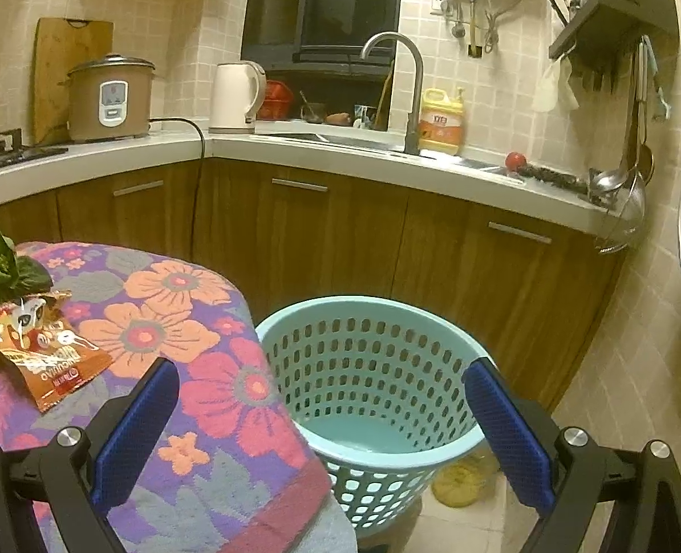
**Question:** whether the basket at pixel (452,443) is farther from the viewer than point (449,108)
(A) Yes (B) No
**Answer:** B

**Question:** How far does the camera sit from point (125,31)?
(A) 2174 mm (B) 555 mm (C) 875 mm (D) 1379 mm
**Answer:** C

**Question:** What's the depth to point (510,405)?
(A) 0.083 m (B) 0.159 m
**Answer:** A

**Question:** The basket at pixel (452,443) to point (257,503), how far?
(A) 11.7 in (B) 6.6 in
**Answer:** B

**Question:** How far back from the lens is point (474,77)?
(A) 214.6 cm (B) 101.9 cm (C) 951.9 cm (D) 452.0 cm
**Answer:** B

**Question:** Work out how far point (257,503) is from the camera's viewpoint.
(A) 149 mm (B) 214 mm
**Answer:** A

